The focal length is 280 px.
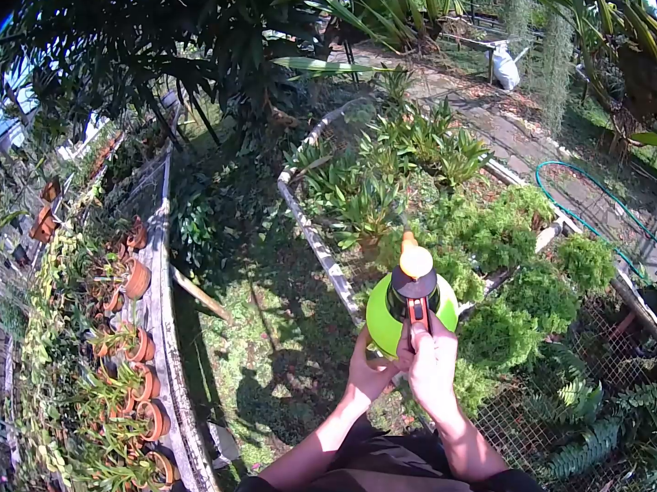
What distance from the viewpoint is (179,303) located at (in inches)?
80.15

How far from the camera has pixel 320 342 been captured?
1.570 m

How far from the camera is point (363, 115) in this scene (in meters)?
1.476

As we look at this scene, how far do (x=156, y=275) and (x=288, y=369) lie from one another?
888mm

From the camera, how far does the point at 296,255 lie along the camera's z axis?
1992 mm

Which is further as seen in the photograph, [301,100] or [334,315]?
[301,100]

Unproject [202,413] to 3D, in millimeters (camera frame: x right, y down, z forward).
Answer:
(-741, 904, 1267)

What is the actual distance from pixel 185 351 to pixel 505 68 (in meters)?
4.036

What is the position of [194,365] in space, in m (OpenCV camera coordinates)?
(-0.947, 0.788, 1.669)

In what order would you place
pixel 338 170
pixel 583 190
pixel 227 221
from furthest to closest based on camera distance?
1. pixel 227 221
2. pixel 583 190
3. pixel 338 170

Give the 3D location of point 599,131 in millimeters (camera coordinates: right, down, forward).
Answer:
(2668, -1256, 1686)

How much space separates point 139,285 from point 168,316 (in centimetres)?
22.7

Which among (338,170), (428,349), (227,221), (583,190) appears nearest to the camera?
(428,349)

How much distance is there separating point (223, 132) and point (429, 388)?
11.465 feet

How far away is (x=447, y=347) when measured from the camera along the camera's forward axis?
270 millimetres

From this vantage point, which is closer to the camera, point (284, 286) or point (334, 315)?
point (334, 315)

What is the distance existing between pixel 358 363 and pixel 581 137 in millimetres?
2889

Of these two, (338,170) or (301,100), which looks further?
(301,100)

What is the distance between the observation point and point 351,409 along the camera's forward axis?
15.64 inches

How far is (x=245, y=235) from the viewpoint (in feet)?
7.357

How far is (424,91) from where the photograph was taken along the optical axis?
8.383 ft

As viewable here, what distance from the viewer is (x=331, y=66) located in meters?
0.603

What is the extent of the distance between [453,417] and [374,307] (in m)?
0.197
